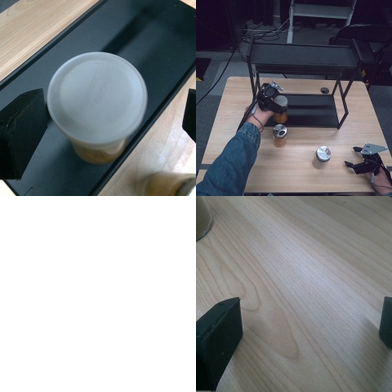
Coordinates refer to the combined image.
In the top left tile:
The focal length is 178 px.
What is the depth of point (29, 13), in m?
0.35
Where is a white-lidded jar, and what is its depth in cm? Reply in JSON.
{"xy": [97, 98], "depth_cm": 11.4}
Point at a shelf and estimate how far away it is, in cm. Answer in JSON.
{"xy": [172, 37], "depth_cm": 31.3}
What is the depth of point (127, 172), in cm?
23.2
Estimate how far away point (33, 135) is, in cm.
8.5
